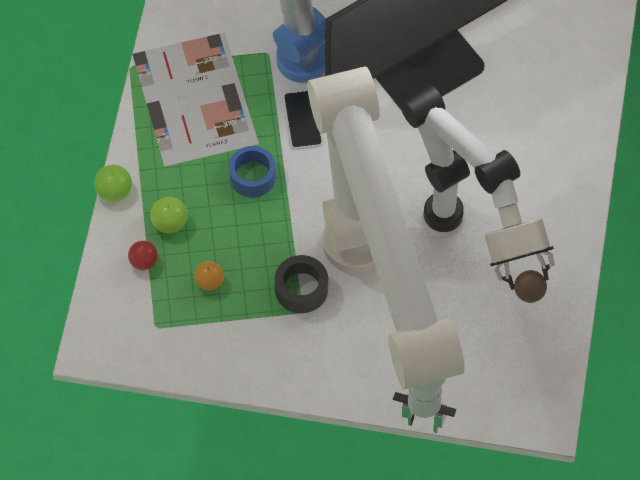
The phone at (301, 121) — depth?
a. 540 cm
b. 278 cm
a
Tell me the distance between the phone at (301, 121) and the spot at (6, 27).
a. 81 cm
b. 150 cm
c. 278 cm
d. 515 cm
b
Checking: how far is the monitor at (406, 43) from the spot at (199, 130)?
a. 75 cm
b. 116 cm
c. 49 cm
c
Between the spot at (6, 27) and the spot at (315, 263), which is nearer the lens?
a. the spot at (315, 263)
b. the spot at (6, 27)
a
